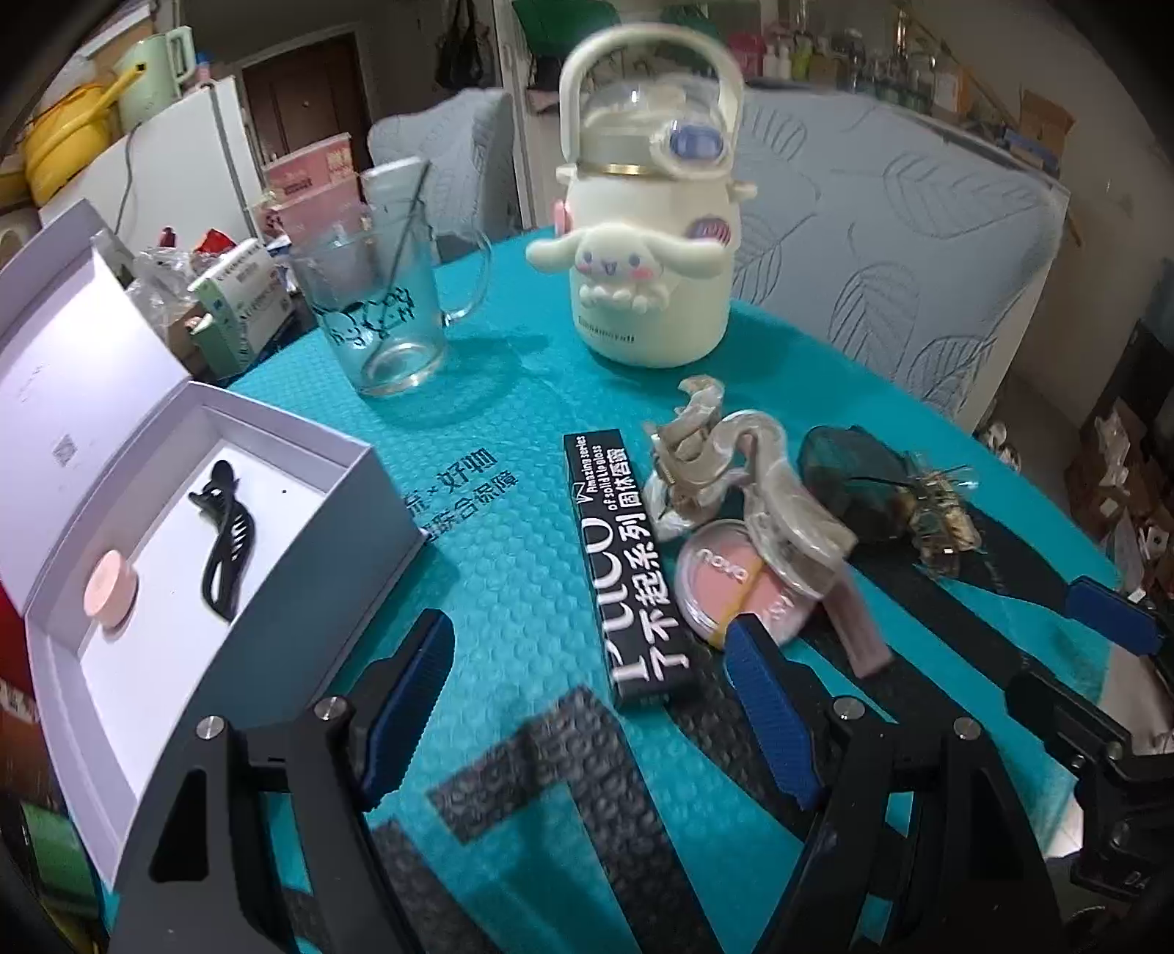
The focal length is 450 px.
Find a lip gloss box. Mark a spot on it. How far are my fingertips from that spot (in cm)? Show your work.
Where the fingertips would meet: at (583, 613), depth ≈ 13.1 cm
Lip gloss box: at (642, 630), depth ≈ 14.0 cm
Forward = object depth − fingertip depth = 14.0 − 13.1 = 0.9 cm
Right of the fingertips ≈ 1.9 cm
Down from the fingertips ≈ 0.9 cm
Total distance = √(forward² + right² + down²) = √(0.9² + 1.9² + 0.9²) = 2.3 cm
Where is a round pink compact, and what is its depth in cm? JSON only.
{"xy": [723, 577], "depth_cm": 15.8}
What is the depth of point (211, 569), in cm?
16.1
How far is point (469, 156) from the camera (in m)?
0.436
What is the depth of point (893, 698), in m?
0.130
